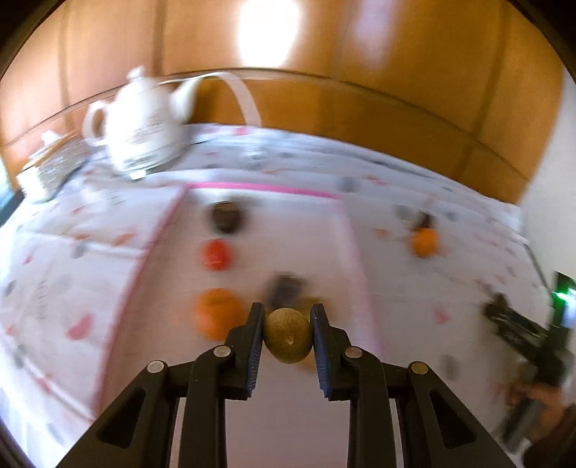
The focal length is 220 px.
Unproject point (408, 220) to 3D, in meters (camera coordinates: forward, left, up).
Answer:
(0.309, -0.193, 0.048)

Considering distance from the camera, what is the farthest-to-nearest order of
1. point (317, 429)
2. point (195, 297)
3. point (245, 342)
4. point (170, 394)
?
point (195, 297)
point (317, 429)
point (245, 342)
point (170, 394)

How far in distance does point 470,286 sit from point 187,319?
0.359m

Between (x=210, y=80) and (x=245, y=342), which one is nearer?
(x=245, y=342)

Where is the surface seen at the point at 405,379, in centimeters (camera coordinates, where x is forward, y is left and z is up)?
(6.1, -4.3, -4.6)

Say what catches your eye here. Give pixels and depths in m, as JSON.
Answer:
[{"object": "orange", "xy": [425, 243], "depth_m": 0.243}, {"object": "olive-brown round fruit", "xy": [288, 337], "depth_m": 0.094}]

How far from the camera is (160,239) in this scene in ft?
0.628

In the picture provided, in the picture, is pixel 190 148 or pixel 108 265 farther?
pixel 190 148

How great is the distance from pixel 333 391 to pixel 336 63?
480 millimetres

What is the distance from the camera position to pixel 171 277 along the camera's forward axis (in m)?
0.185

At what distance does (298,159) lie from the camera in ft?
1.252

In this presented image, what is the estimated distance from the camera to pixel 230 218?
22.0 centimetres

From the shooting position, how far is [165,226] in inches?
7.86

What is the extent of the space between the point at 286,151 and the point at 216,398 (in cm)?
42.1

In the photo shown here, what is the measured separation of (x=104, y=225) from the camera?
0.728 ft

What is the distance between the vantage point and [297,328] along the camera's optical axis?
3.81 inches

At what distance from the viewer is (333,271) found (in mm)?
213

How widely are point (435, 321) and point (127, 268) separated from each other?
33.5 centimetres
